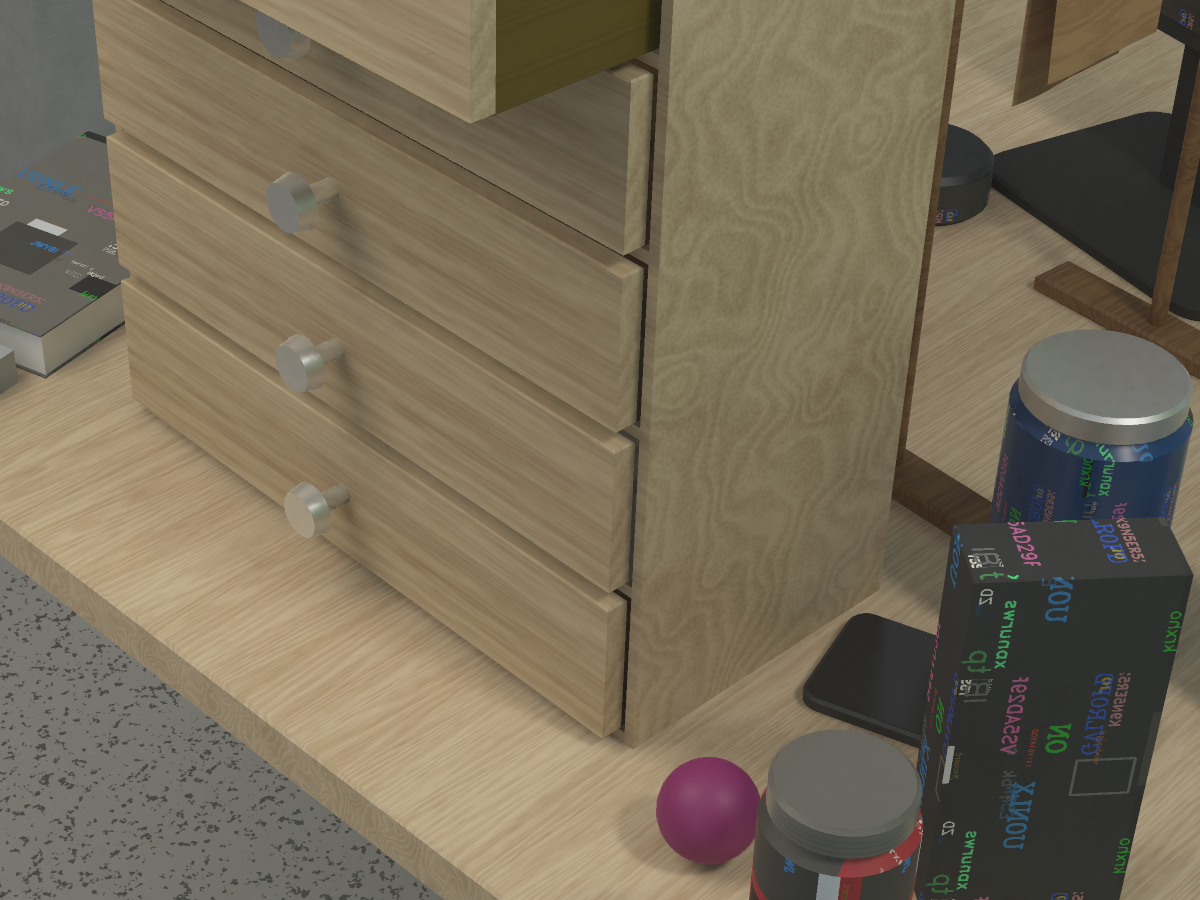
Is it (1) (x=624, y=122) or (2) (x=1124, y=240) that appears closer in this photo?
(1) (x=624, y=122)

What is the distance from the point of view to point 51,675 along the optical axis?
6.643 feet

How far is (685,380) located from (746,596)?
153 millimetres

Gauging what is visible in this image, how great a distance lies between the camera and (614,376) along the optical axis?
961 millimetres

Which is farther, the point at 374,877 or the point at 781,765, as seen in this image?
the point at 374,877

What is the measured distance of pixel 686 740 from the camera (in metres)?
1.088

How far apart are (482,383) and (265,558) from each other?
21.2 cm

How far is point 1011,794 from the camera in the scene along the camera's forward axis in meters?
0.965

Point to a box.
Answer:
(1045, 705)

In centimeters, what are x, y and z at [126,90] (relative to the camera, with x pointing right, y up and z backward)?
(-23.4, 17.8, -116.0)

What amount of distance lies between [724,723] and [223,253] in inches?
13.21

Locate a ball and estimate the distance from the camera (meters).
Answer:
[708, 810], 0.995 meters

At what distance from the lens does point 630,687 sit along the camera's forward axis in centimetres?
106.3

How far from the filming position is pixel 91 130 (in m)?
2.280

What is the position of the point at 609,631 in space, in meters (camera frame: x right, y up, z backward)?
(0.004, -0.080, -1.040)

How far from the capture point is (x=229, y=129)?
1.104 m

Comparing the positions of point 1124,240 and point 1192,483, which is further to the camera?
point 1124,240

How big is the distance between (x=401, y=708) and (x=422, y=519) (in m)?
0.090

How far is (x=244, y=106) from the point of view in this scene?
108.6 cm
